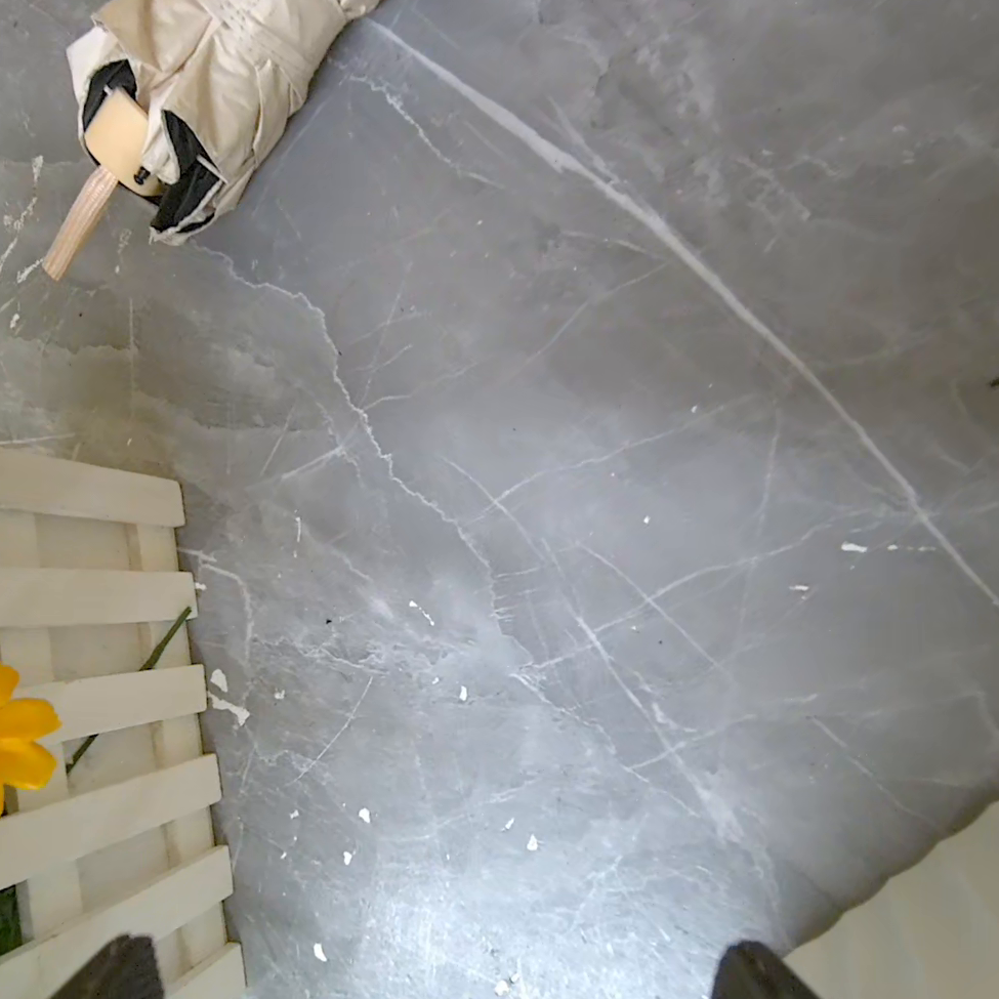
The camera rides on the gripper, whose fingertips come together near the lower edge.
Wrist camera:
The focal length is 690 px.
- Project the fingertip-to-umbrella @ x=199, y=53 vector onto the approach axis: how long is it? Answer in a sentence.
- The fingertips would come level with the umbrella @ x=199, y=53 after a forward move of 0.216 m.
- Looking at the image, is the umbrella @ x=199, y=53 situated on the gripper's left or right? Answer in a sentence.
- To center on the umbrella @ x=199, y=53, the arm must translate left.
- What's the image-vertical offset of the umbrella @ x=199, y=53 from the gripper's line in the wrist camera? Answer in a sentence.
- In the gripper frame, the vertical correction needed to align with the umbrella @ x=199, y=53 is 0.133 m up.
